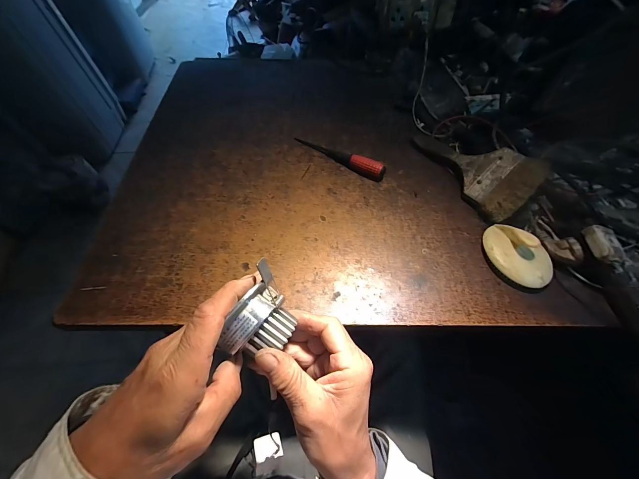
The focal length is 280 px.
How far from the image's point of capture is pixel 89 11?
1.72 m

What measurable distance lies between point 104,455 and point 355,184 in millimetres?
397

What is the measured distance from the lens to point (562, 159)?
471 millimetres

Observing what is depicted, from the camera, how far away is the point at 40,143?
4.329 ft

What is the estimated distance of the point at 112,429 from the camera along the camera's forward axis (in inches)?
6.78

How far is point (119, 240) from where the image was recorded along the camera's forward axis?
373mm

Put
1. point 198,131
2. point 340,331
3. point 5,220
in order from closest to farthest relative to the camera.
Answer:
point 340,331 < point 198,131 < point 5,220

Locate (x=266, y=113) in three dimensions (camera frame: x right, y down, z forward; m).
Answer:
(-0.104, -0.245, 0.545)

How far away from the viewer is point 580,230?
372 mm

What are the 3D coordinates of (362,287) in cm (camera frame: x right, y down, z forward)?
(5.4, 6.0, 35.1)

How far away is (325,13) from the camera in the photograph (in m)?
1.81

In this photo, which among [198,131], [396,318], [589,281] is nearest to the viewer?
[396,318]

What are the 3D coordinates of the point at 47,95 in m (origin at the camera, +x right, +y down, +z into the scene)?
(-1.263, -0.668, 1.302)

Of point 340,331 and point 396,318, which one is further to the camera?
point 396,318

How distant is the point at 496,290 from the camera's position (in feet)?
1.18

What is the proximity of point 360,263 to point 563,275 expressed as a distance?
10.63 inches

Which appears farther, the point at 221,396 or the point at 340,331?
the point at 340,331

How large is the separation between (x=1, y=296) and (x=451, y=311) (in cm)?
158.2

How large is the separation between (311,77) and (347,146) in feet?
0.80

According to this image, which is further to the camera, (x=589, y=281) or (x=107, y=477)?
(x=589, y=281)

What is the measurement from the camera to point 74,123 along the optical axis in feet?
4.61

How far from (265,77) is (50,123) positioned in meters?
1.36

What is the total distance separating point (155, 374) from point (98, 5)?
260.9cm
